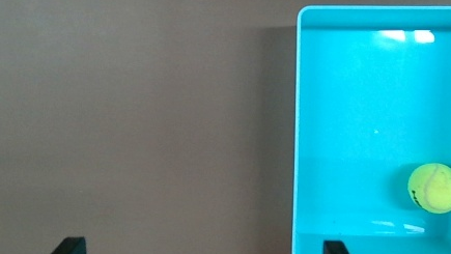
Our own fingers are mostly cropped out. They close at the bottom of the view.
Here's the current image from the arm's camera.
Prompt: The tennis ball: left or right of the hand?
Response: right

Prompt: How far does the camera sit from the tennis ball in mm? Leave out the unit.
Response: 512

